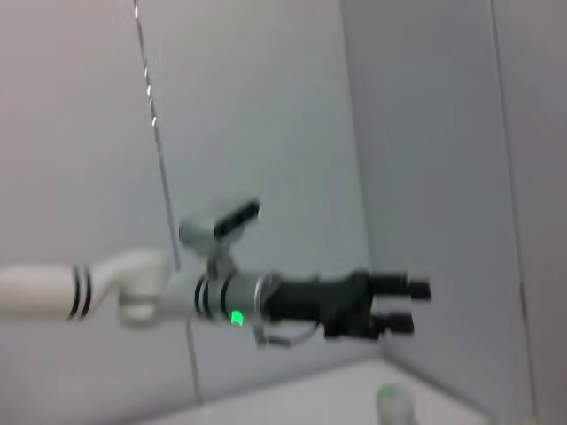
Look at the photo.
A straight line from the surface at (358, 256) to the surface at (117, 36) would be 56.4 cm long.
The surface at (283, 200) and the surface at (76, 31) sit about 42.5 cm from each other.
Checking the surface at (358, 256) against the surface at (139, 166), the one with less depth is the surface at (139, 166).
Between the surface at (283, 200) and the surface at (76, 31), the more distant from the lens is the surface at (283, 200).
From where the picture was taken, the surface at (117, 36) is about 84.8 cm away.
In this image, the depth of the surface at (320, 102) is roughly 97.3 cm.
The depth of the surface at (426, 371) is 90.7 cm.
